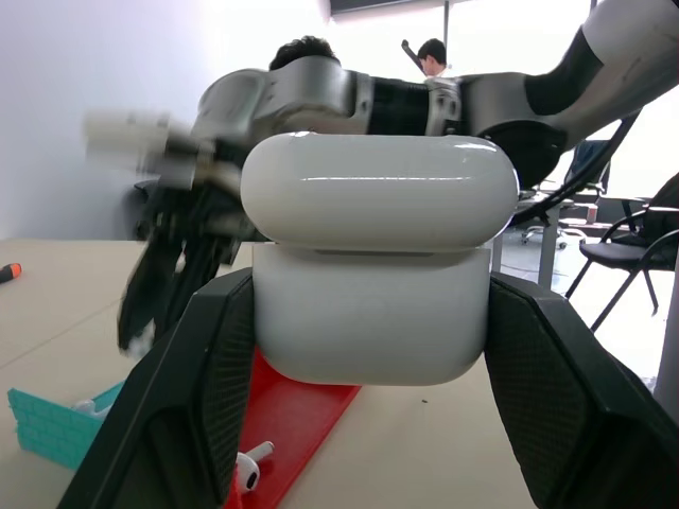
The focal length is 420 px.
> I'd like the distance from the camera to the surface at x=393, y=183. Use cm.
7.5 cm.
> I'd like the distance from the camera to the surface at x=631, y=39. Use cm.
23.9 cm.
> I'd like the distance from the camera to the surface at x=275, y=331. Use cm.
8.7 cm.
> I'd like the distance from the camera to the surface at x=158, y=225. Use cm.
20.3 cm.
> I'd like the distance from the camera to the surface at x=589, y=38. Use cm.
25.7 cm.
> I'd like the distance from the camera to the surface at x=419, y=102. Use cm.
27.0 cm.
